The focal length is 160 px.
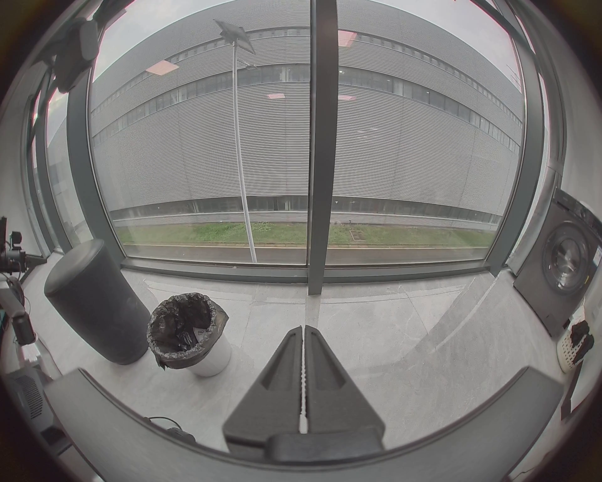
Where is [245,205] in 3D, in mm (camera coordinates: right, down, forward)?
(-249, -165, 710)

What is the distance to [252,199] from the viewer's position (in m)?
0.695

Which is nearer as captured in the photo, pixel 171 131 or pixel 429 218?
pixel 171 131

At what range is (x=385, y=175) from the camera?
61.9cm

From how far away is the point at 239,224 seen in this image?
0.760 meters

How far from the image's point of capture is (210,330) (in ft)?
1.199

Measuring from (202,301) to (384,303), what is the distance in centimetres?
77.6

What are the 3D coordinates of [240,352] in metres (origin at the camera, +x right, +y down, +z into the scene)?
(-0.225, 0.420, 0.524)

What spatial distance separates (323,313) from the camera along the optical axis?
2.229ft

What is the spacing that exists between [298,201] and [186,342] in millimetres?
706

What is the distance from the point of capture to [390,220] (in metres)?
0.734

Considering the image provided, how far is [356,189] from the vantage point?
2.161 feet

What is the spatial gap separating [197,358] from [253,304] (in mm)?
410

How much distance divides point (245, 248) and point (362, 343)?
0.706 metres

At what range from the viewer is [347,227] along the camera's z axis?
0.760 metres

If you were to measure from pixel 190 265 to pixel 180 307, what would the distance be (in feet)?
1.605

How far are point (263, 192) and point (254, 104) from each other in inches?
14.15

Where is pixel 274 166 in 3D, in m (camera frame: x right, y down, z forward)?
(-0.104, -0.306, 0.622)

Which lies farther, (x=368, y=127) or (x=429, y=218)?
(x=429, y=218)

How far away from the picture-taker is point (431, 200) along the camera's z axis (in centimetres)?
66.2
